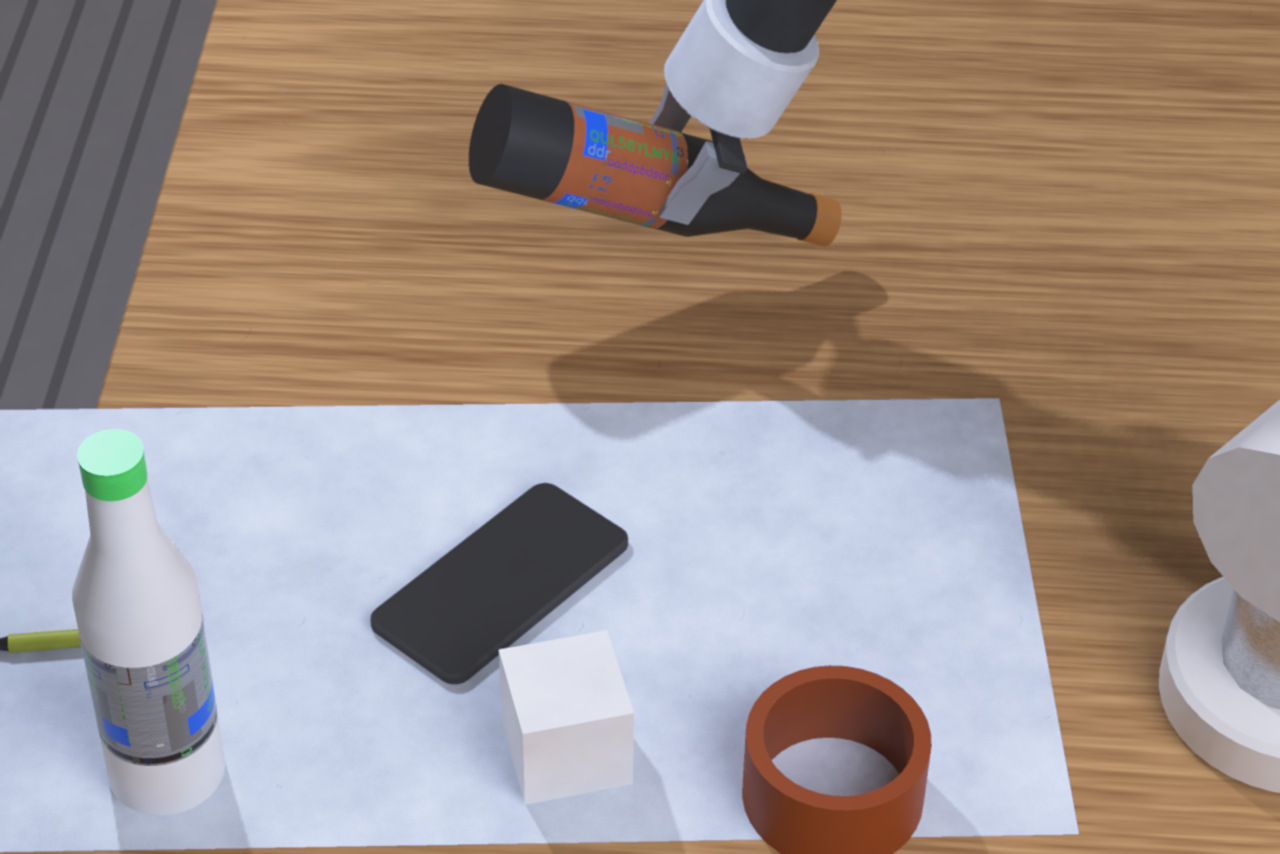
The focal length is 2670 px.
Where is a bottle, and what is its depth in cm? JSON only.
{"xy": [625, 170], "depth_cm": 155.7}
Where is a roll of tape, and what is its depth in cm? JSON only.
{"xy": [840, 716], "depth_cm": 139.1}
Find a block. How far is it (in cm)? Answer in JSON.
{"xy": [566, 717], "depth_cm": 133.8}
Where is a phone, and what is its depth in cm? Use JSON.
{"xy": [498, 583], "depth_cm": 146.9}
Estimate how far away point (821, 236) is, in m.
1.64
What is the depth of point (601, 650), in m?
1.37
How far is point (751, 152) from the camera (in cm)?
175.9
